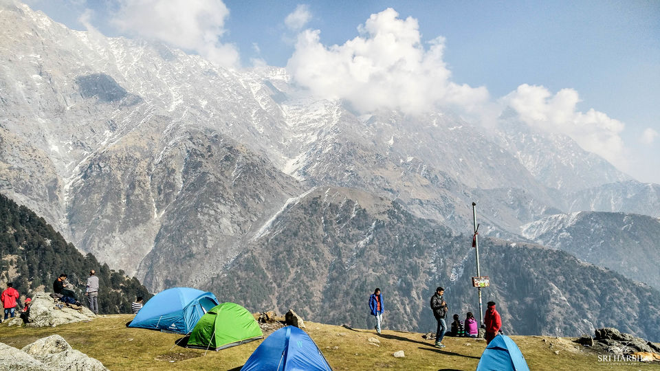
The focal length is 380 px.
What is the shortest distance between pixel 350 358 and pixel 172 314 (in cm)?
1609

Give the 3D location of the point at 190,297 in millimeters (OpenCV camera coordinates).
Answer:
(-12542, 10127, 34188)

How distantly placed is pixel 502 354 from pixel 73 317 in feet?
116

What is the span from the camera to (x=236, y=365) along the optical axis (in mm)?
23828

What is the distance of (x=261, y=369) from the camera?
65.2ft

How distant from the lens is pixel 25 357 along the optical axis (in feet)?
47.0

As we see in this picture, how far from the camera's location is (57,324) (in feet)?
105

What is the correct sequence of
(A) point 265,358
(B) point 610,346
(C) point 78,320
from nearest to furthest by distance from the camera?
1. (A) point 265,358
2. (B) point 610,346
3. (C) point 78,320

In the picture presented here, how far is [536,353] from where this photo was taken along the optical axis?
2852cm

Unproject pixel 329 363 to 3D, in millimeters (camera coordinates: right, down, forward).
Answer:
(-23, 11679, 24938)

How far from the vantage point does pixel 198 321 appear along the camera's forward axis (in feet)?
98.0

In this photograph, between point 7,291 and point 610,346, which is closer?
point 610,346

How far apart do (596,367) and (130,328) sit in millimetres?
35429

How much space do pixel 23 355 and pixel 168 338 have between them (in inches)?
643

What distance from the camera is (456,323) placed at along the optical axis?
3375cm

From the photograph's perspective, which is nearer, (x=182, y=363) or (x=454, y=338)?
(x=182, y=363)

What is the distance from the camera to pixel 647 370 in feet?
77.9

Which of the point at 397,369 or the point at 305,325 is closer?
the point at 397,369

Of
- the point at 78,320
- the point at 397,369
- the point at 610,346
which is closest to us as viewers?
the point at 397,369

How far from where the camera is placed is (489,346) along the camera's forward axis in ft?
68.3

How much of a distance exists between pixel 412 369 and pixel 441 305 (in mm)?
6907

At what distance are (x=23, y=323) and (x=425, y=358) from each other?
32909 millimetres

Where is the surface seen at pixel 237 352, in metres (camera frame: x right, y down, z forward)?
(-6.46, 11.70, 26.53)
